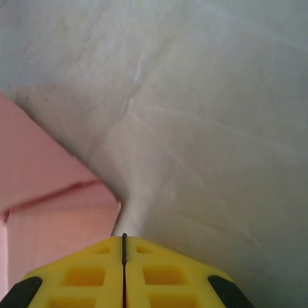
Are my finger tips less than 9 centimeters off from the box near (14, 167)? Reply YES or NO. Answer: YES
